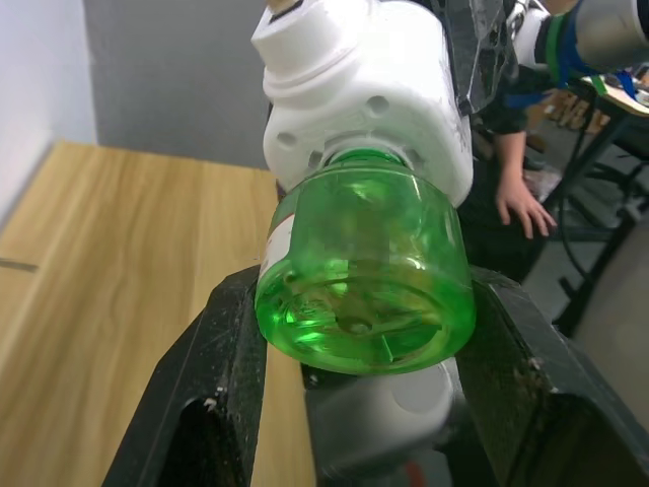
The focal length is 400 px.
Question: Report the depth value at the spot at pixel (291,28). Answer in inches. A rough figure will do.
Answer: 3 inches

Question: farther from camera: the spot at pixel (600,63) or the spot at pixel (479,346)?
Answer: the spot at pixel (600,63)

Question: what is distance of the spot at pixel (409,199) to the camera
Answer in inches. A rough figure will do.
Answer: 3 inches

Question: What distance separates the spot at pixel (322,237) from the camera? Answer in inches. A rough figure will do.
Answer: 3 inches

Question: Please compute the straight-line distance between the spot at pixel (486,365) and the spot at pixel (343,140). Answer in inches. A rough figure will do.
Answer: 2 inches

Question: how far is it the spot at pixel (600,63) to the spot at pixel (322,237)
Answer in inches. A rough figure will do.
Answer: 13 inches

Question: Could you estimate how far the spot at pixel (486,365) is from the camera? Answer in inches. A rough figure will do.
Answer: 3 inches

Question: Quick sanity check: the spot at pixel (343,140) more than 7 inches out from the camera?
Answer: no

